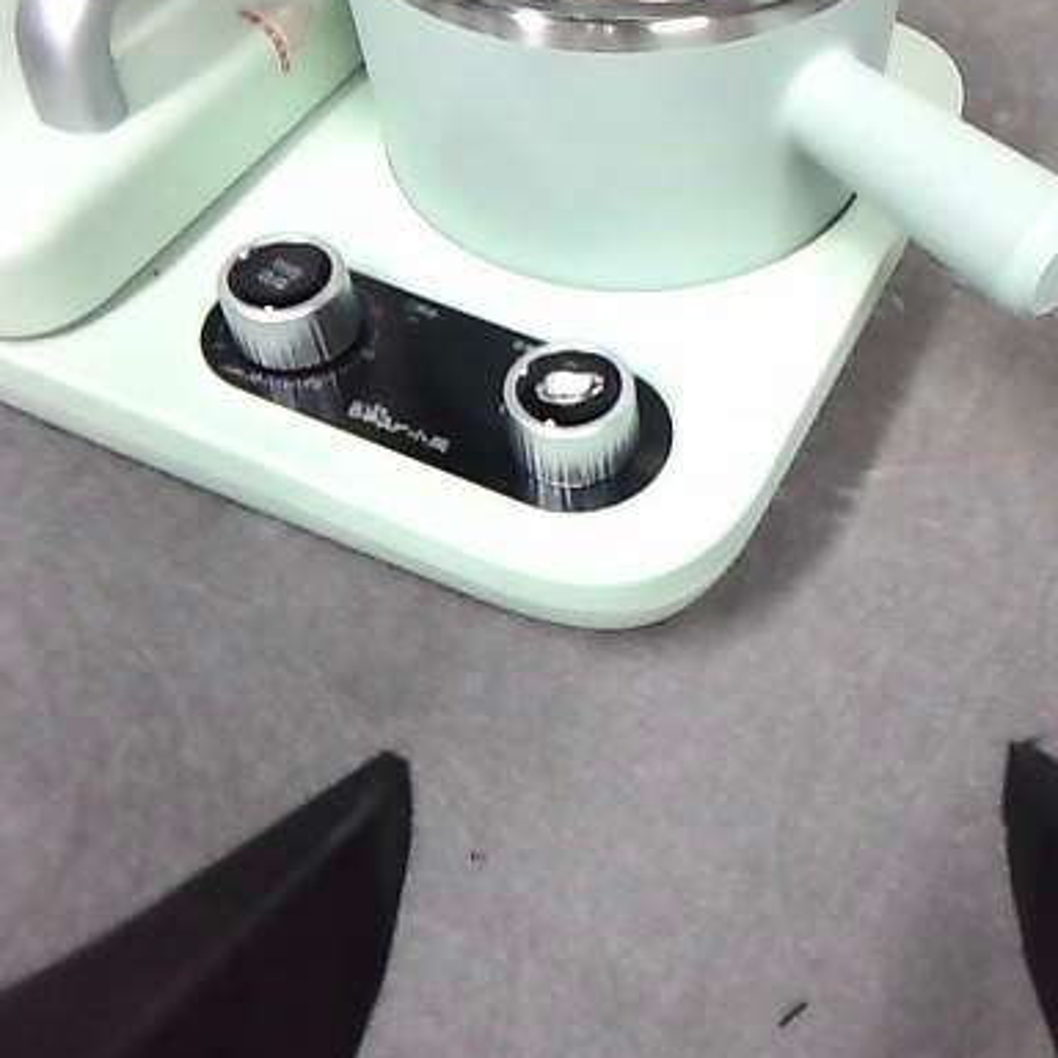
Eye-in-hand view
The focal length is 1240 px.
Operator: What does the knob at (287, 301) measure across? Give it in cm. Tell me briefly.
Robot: I'd estimate 3 centimeters.
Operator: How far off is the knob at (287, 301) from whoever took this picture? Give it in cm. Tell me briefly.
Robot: It's 32 centimeters away.
